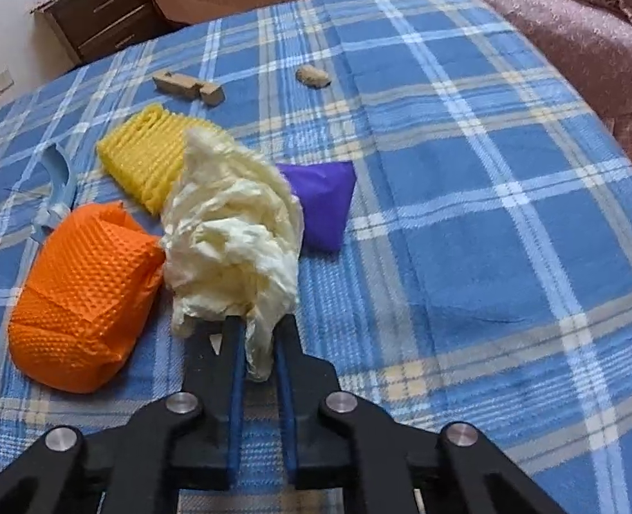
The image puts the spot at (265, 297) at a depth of 107 mm.
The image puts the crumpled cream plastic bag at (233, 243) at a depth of 113 mm.
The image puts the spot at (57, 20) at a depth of 1088 mm.
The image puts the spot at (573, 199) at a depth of 151 mm.
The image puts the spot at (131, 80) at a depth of 286 mm.
